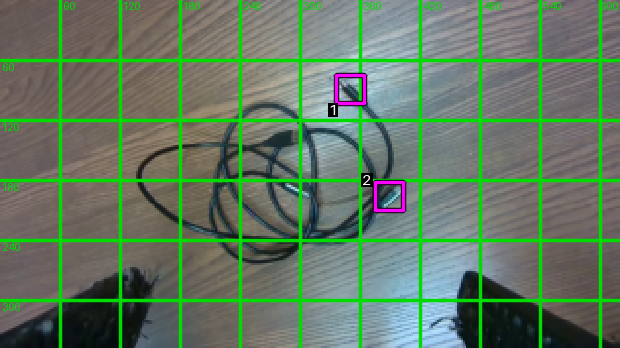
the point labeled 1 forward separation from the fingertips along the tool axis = 24.9 centimetres
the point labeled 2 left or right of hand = right
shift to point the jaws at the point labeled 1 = right 4.1 centimetres / up 1.6 centimetres
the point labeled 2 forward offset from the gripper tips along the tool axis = 21.9 centimetres
